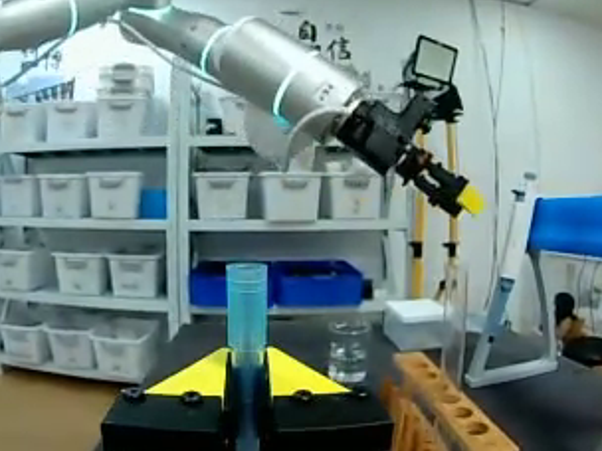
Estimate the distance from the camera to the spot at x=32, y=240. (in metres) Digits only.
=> 2.38
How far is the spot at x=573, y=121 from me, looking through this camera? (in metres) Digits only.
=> 2.74
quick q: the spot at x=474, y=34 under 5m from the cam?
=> yes
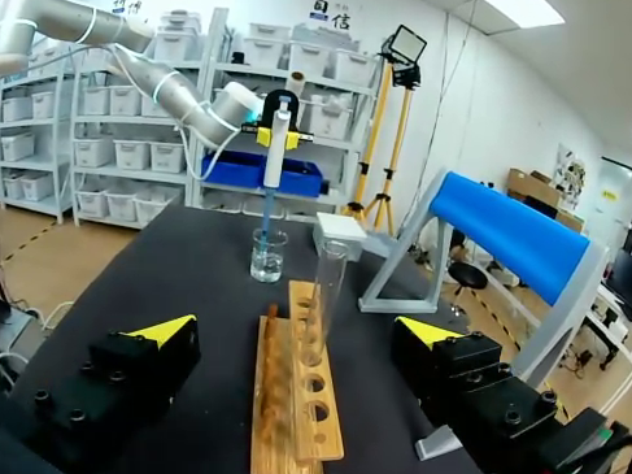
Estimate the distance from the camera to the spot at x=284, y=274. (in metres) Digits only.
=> 0.54
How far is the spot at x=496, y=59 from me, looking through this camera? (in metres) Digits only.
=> 2.11
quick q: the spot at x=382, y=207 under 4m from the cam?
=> yes
